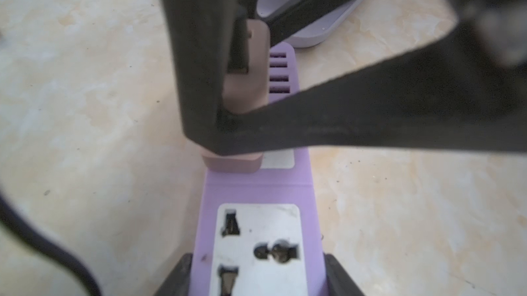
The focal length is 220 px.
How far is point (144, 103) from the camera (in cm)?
15.1
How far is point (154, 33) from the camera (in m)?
0.20
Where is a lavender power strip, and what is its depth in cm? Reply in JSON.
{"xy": [271, 186], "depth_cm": 8.9}
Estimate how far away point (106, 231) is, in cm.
10.6
